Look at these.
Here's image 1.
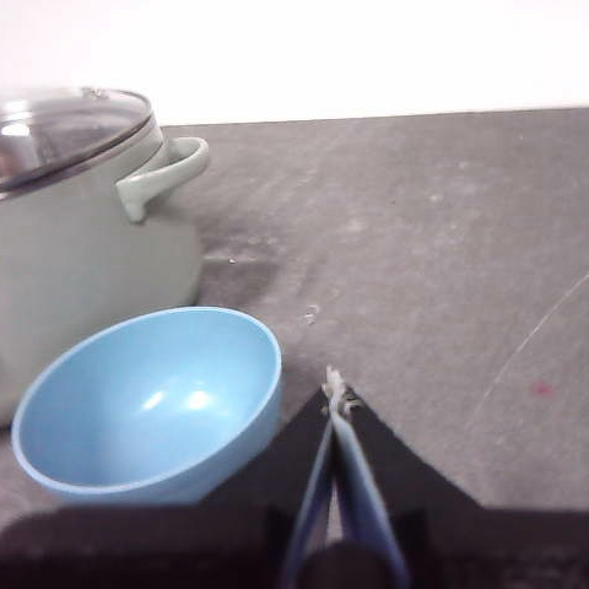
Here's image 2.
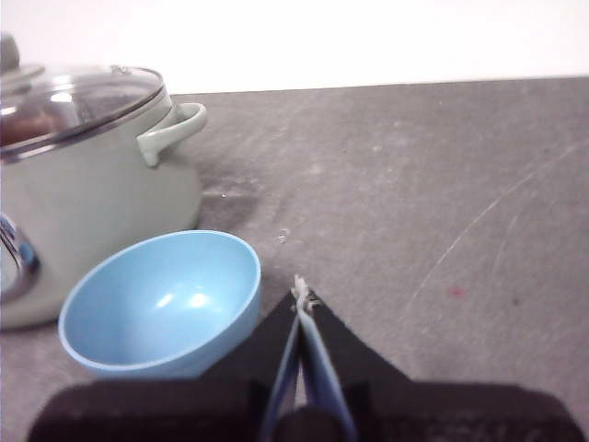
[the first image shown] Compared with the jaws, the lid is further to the left in the image.
